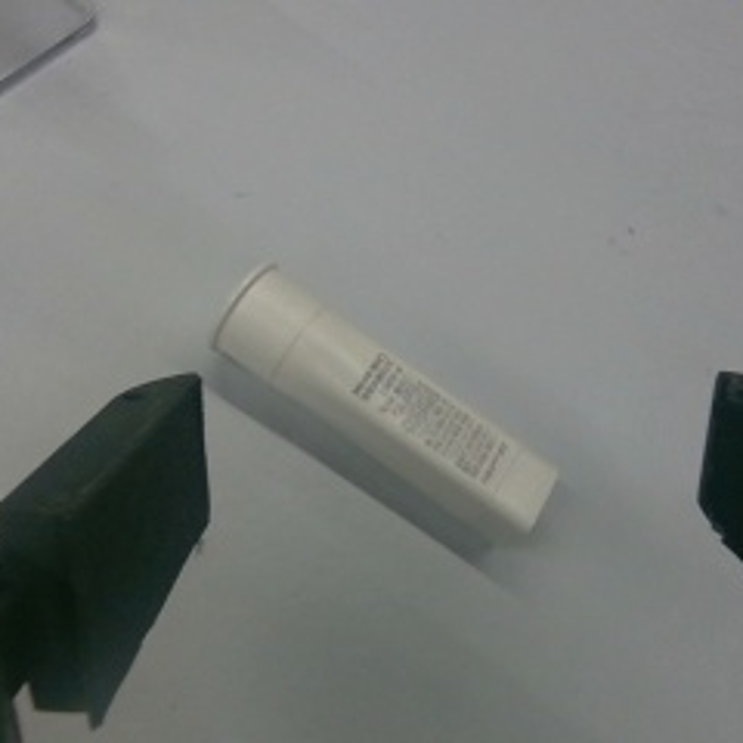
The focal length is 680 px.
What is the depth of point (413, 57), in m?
0.234
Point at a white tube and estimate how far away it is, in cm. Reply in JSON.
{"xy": [487, 478], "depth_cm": 15.6}
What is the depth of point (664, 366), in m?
0.206
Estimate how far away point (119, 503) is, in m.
0.071
